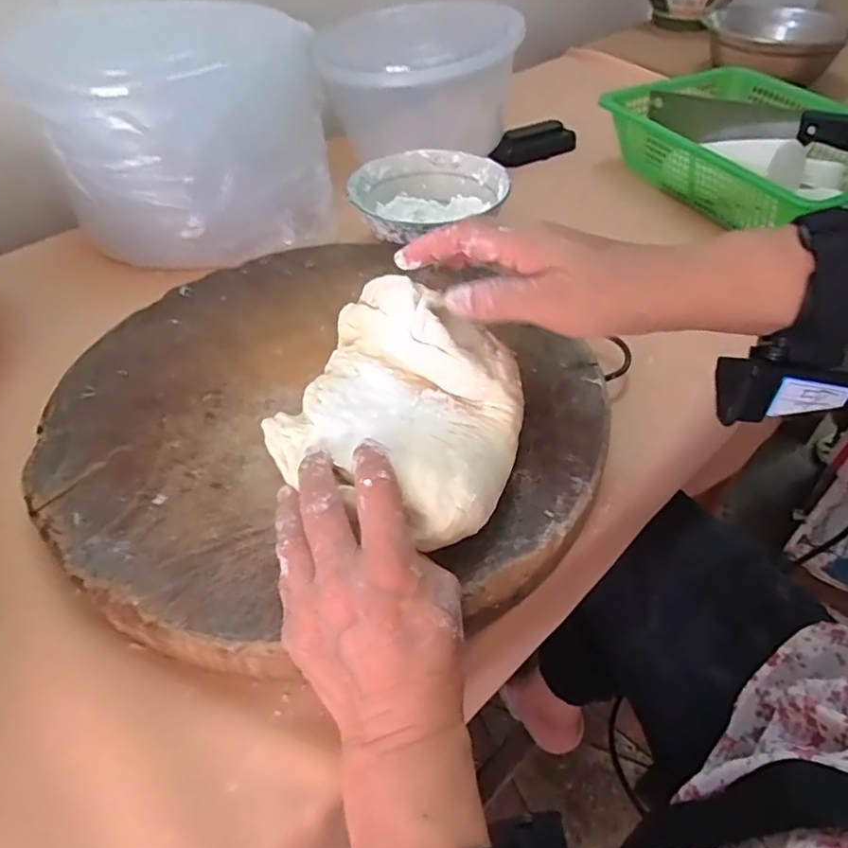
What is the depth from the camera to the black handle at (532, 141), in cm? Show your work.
Edges: (488, 158), (575, 134)
Actual size across the view ≈ 11.0 cm
Size in pixels = √((575 - 488)² + (158 - 134)²) = 90 px
Focal length ≈ 590 px
Depth = focal length · actual size / size in pixels = 590 · 11.0 / 90 = 72.1 cm
